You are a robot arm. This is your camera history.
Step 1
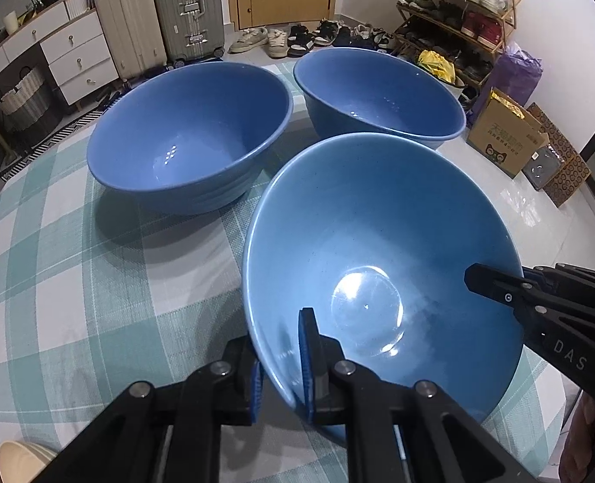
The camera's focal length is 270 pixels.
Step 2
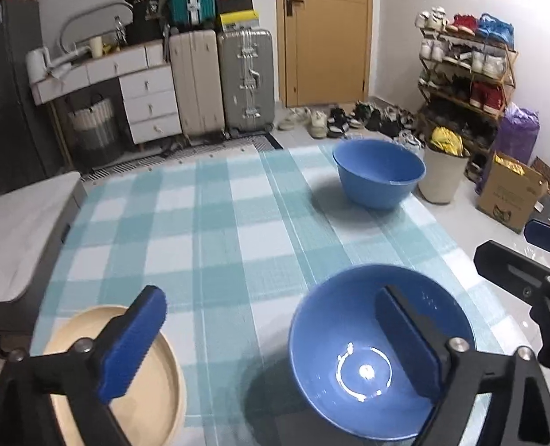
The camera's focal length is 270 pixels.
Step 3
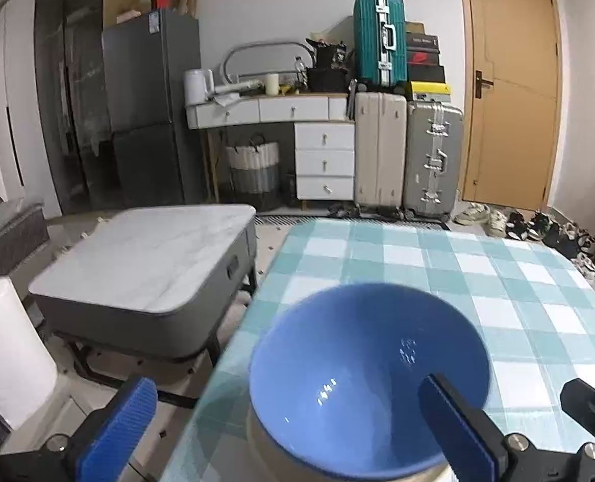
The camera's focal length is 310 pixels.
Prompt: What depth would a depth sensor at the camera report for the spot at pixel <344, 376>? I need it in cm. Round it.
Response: Depth: 25 cm.

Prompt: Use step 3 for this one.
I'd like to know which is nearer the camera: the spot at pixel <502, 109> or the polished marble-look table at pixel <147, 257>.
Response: That's the polished marble-look table at pixel <147, 257>.

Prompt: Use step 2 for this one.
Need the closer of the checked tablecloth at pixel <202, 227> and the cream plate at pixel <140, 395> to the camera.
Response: The cream plate, I think.

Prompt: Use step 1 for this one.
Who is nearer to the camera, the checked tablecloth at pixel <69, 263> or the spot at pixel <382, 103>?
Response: Pretty sure it's the checked tablecloth at pixel <69, 263>.

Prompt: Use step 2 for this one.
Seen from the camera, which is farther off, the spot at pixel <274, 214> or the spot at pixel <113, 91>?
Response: The spot at pixel <113, 91> is more distant.

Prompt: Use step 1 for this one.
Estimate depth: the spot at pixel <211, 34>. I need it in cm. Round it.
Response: Somewhere near 111 cm.

